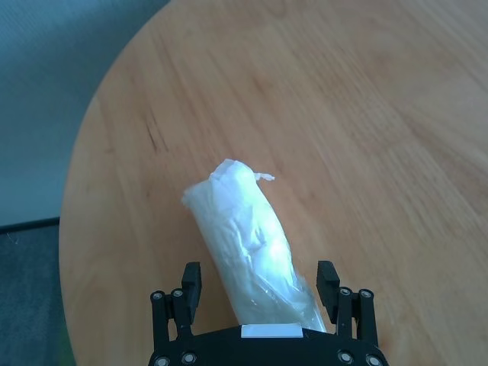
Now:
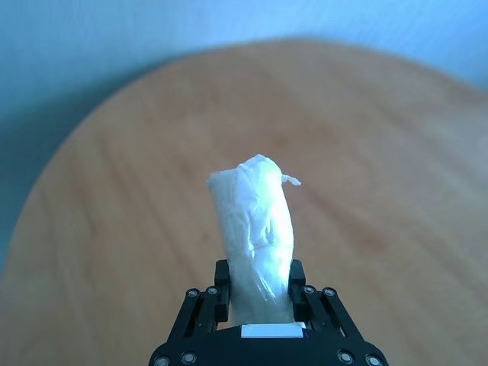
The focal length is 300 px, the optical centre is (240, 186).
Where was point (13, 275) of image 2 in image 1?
[75, 190]
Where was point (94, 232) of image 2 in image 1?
[154, 152]
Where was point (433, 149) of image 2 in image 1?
out of view
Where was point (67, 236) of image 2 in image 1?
[127, 154]
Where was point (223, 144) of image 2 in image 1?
[303, 58]
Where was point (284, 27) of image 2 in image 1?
out of view
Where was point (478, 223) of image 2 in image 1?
out of view
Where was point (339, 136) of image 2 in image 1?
[460, 52]
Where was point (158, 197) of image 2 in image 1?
[224, 117]
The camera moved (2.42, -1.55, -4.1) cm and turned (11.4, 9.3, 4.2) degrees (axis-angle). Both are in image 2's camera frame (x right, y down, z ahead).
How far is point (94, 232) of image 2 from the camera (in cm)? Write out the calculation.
In image 1: (154, 152)
Lens distortion: small
With the camera's turn undone = (154, 152) rotated by (-11.4, -9.3, -4.2) degrees = (98, 220)
Disparity in y = 220 - 232 = -12 px
Pixels from centre = 220 - 186 = 34 px
Depth = (focal length × move down - pixels from centre × move ahead) / disparity = (300 × (-1.55) - 34 × (-4.1)) / (-12) = (-465 - (-139.4)) / (-12) = -325.6 / (-12) = 27.1 cm
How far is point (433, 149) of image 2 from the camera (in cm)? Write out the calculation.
In image 1: out of view, so can't triangulate
Estimated depth ≈ 34.1 cm
